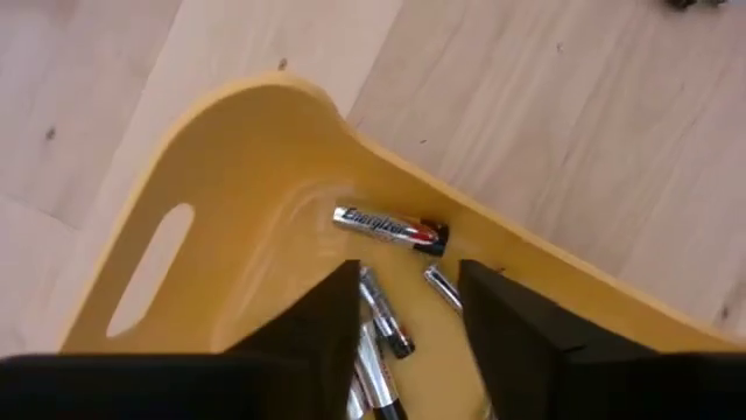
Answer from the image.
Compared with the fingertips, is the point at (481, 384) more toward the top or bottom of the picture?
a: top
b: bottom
b
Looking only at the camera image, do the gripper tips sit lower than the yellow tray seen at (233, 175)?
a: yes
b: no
a
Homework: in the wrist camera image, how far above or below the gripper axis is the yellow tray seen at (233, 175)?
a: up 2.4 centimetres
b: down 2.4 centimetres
a
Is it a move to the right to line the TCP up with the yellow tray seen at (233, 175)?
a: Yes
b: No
b
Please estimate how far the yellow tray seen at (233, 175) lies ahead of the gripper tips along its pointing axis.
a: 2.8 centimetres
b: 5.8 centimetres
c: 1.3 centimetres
a
